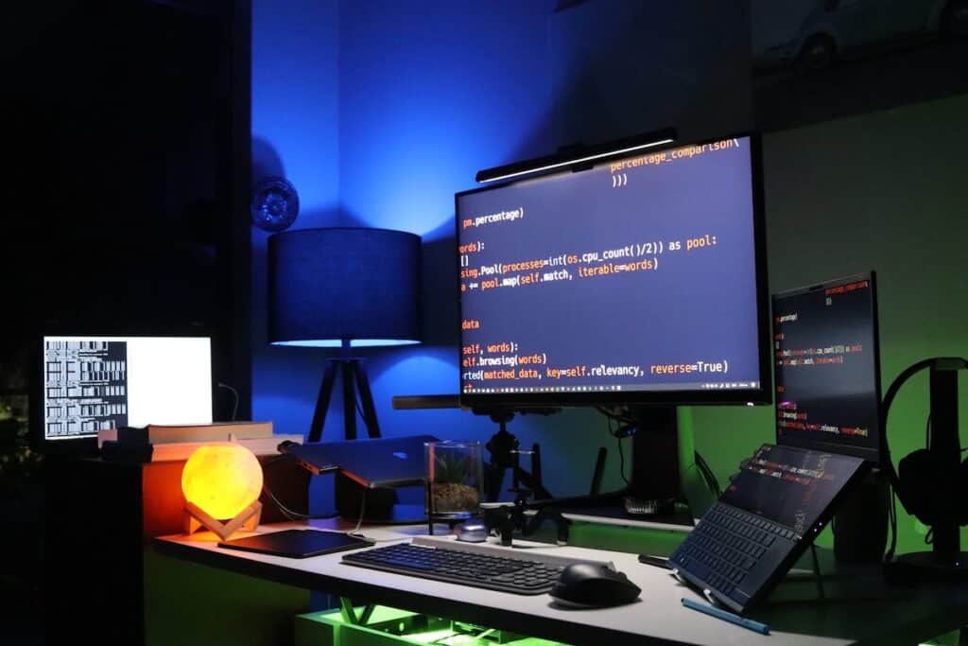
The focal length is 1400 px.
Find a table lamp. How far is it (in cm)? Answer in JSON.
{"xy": [345, 305], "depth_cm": 322.4}
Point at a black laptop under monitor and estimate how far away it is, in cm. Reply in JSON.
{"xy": [764, 522], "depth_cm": 195.8}
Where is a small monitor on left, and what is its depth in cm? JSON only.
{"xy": [121, 384], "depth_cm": 319.0}
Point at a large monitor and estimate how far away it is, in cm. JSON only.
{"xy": [618, 283], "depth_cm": 241.3}
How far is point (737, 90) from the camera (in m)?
2.759
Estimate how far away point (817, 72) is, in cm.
261.5
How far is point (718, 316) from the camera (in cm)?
229.3
